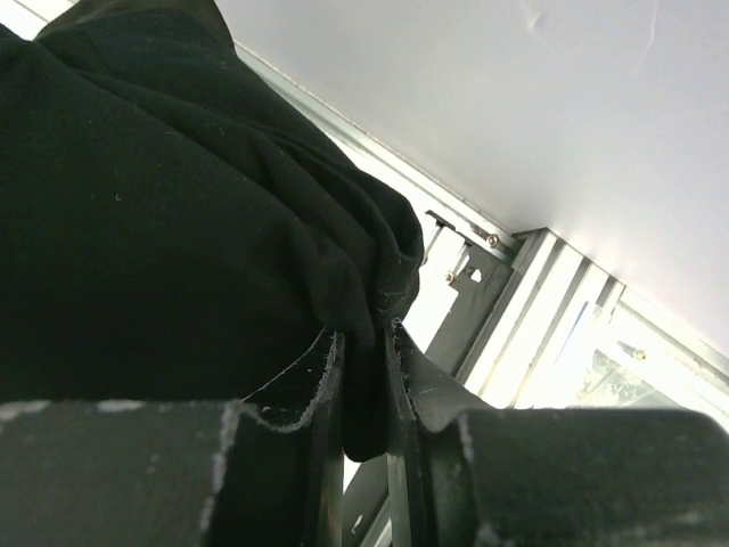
please estimate depth for the spot at pixel <707, 47>
Give it in mm.
Answer: 162 mm.
Can you tell how far the spot at pixel <210, 185> is from the camera (mm)?
Answer: 123 mm.
Looking at this photo, is the spot at pixel <492, 223> or the spot at pixel <286, 406> farther from where the picture was taken?
Answer: The spot at pixel <492, 223>.
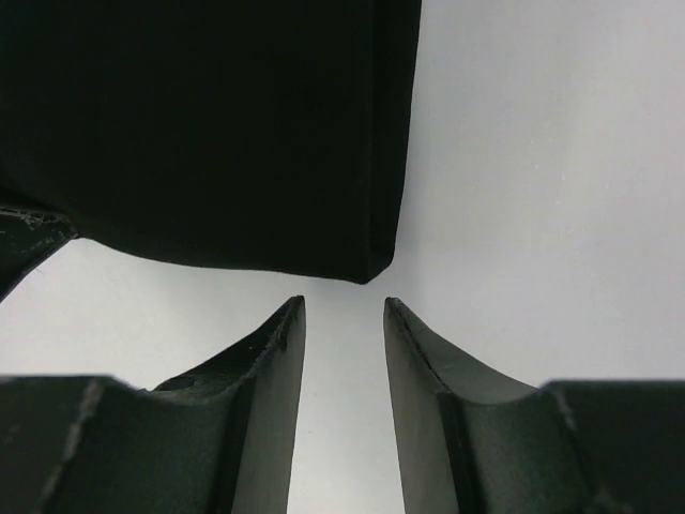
please estimate depth for the spot at pixel <177, 453>
Give it in mm.
Answer: 48 mm.
Can you tell how far the spot at pixel <495, 378> is from the camera (mm)?
Answer: 79 mm.
Looking at this photo, is the spot at pixel <504, 21> or the spot at pixel <325, 287> farther from where the picture was taken?
Answer: The spot at pixel <325, 287>.
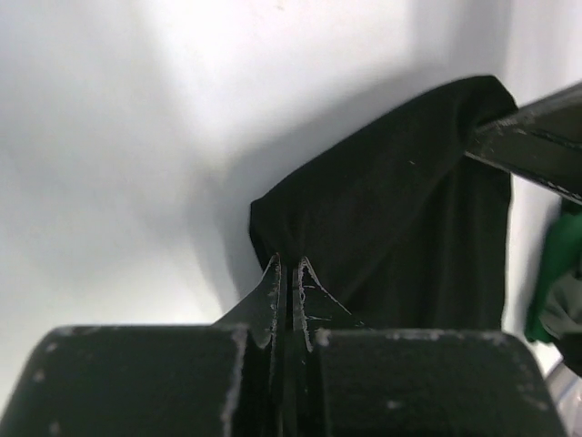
please estimate depth for the spot at pixel <44, 94>
Give it in mm.
Answer: 116 mm.
Can you tell how far the spot at pixel <516, 190> is from the camera (mm)?
Answer: 323 mm.
Looking at this photo, is the spot at pixel <123, 219> or the spot at pixel <502, 146> farther from where the picture was taken?
Answer: The spot at pixel <502, 146>.
